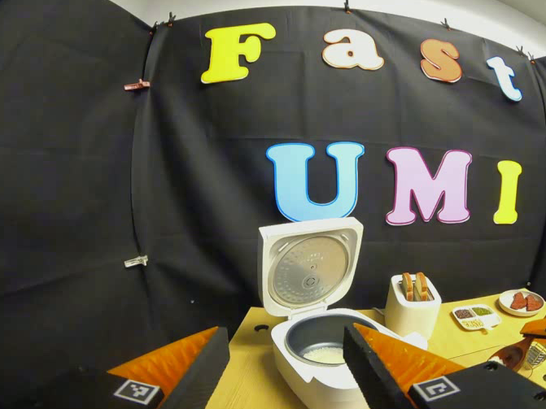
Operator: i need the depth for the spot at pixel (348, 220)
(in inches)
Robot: 21.6
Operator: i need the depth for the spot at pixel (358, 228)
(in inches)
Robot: 21.3
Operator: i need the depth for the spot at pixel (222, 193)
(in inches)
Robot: 34.4
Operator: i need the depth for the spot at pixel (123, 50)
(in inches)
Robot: 27.6
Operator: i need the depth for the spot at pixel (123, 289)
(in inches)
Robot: 29.2
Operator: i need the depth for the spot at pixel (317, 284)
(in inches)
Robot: 22.4
